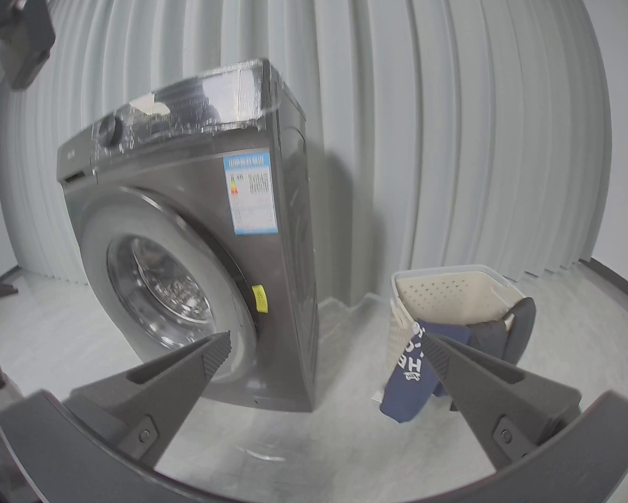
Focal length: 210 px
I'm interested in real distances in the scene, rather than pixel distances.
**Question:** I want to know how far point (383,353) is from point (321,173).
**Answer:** Approximately 753 mm.

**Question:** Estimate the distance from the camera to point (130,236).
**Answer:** Approximately 313 mm.

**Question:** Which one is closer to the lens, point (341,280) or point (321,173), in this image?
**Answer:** Point (321,173).

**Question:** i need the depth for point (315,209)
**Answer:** Approximately 835 mm.

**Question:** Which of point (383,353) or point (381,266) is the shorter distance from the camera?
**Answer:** Point (383,353).

